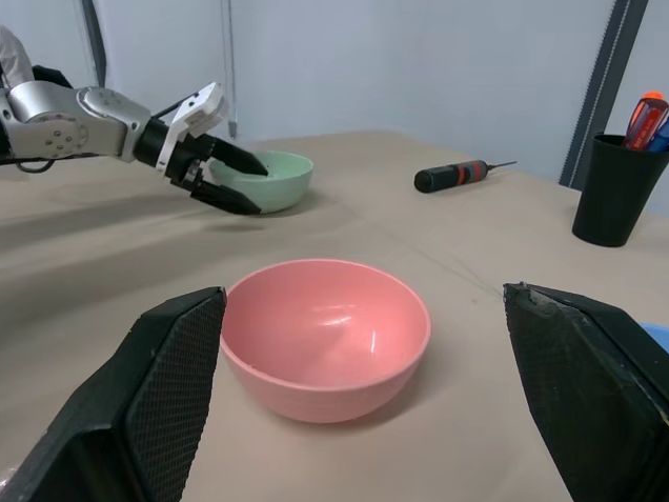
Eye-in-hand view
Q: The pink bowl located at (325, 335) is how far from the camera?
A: About 30.5 cm.
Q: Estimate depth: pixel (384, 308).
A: 30.6 cm or so.
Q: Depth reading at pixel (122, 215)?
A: About 48.1 cm.
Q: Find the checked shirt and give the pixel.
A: I can't tell, because I don't see any checked shirt.
